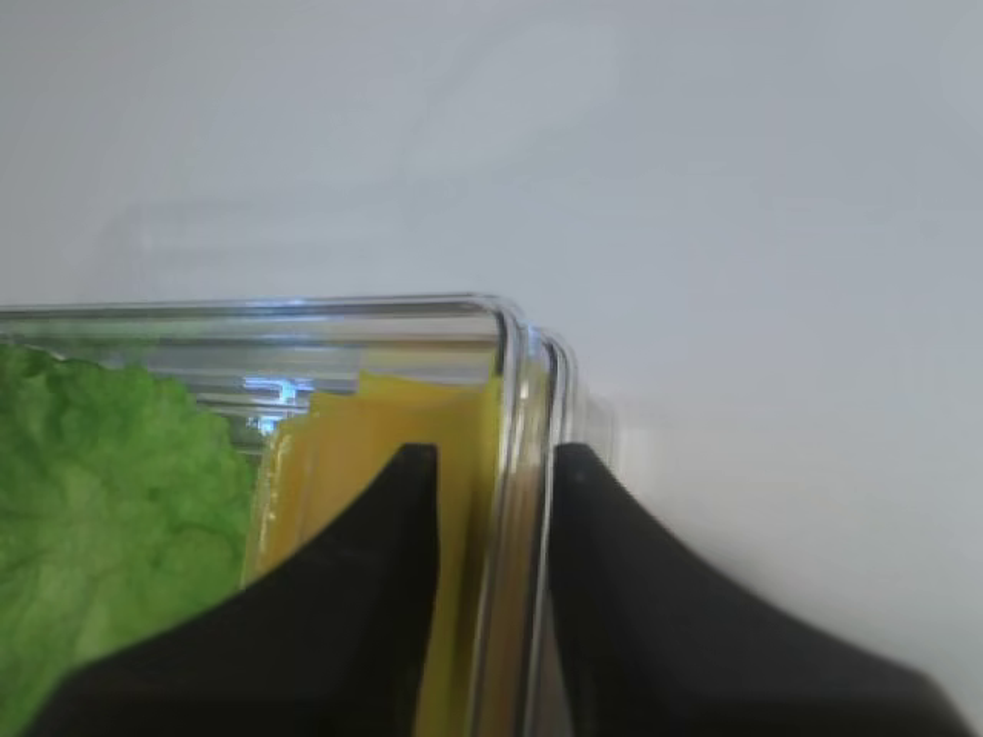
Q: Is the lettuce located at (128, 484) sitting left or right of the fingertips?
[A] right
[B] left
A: [B] left
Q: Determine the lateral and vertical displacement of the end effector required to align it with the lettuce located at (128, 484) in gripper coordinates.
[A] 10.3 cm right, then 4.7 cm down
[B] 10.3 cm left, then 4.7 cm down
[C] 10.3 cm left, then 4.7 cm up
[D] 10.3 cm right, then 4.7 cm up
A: [B] 10.3 cm left, then 4.7 cm down
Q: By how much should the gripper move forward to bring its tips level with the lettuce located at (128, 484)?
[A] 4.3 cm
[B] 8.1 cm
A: [B] 8.1 cm
